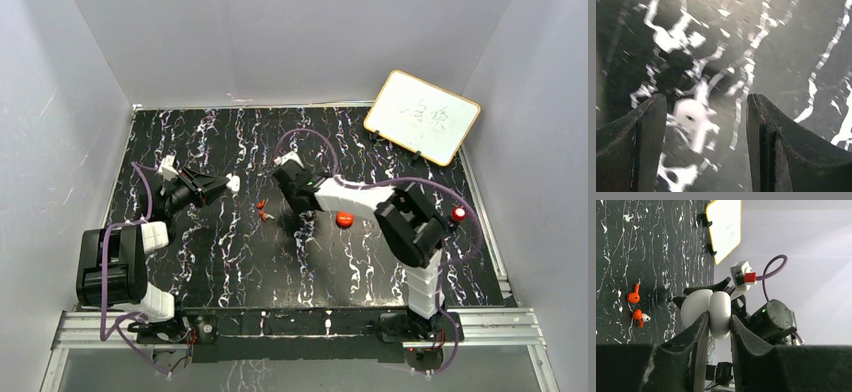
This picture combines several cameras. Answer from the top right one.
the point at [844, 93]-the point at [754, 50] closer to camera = the point at [754, 50]
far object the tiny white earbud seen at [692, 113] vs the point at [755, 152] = the tiny white earbud seen at [692, 113]
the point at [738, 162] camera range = 19.2 cm
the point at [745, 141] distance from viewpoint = 18.7 cm
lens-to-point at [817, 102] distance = 19.1 cm
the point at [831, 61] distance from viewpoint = 18.2 cm
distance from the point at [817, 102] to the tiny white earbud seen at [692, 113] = 7.8 cm
